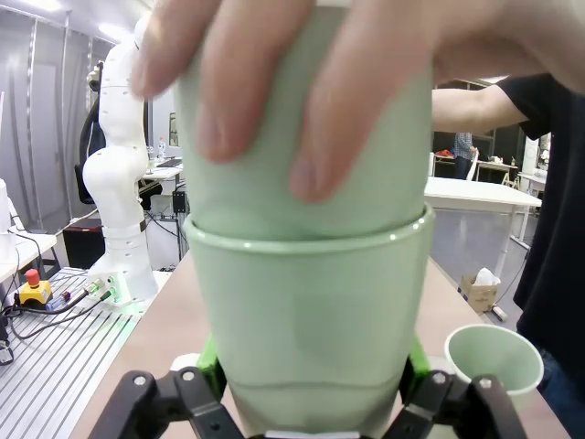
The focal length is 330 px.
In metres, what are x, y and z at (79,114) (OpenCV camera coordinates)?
(-2.825, -1.544, 3.515)

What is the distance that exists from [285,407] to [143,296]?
0.82 m

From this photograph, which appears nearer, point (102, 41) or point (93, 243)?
point (93, 243)

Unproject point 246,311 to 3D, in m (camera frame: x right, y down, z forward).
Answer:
(-0.012, 0.022, 0.086)

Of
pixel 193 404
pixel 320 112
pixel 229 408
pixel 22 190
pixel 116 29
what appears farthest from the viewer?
pixel 116 29

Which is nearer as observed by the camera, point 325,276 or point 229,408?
point 325,276

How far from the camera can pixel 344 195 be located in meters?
0.07

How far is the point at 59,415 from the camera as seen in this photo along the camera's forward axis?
0.41 m

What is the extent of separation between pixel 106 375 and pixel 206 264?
41.2 cm

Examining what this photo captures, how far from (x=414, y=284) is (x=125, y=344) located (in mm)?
484

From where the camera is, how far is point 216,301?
89 millimetres

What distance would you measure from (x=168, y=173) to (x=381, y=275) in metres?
2.52

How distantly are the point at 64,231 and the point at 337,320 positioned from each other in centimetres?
243.3

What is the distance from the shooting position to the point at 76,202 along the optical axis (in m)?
3.72

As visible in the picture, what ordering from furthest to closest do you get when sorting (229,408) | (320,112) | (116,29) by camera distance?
(116,29)
(229,408)
(320,112)

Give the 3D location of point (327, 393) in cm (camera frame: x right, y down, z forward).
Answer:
(1.0, 4.7, 8.6)

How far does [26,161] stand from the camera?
8.588ft

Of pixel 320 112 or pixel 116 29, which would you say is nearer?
pixel 320 112

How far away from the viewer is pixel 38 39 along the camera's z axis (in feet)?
7.62

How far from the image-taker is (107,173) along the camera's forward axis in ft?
2.09

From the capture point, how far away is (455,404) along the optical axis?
0.09m

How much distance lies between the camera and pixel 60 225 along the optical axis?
342.4 cm

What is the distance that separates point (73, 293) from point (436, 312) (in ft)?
2.99
